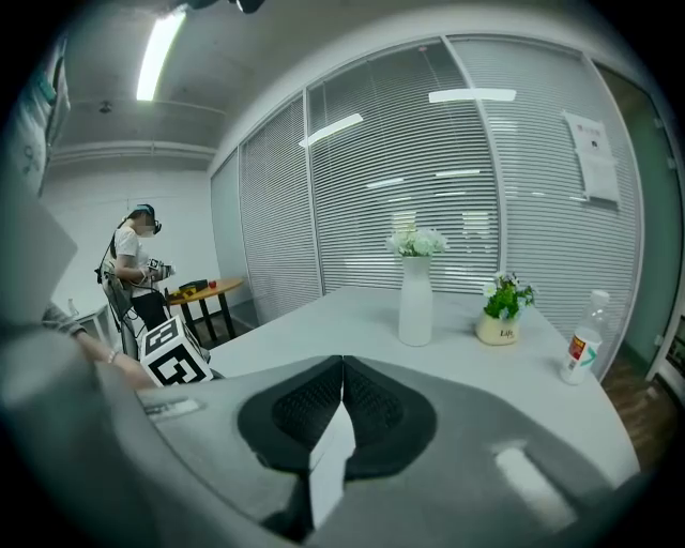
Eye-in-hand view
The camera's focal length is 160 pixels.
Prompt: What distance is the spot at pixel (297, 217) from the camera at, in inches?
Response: About 47.5 inches from the camera.

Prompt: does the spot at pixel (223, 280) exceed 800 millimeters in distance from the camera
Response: Yes.

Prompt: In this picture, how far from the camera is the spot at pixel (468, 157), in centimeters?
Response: It's about 57.9 centimeters away.

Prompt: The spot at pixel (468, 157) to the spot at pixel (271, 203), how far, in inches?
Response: roughly 58.7 inches

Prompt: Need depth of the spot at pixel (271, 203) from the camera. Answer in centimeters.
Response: Around 133.5 centimeters.

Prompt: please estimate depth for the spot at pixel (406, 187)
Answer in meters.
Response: It's 0.781 meters away.

